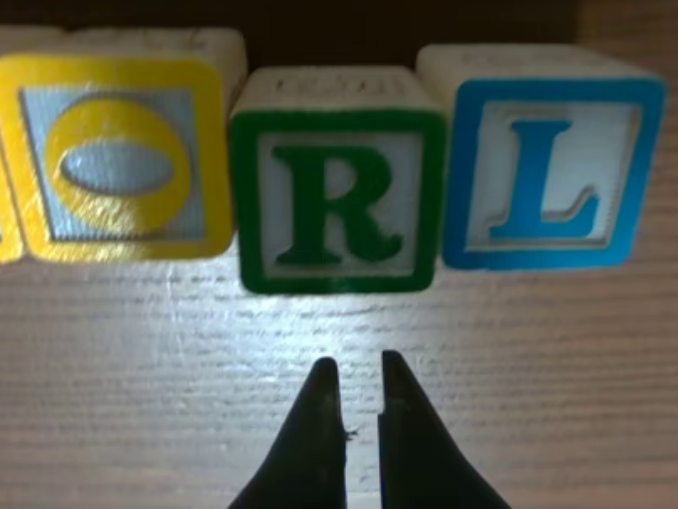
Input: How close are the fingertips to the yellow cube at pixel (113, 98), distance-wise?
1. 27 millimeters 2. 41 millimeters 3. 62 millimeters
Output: 3.
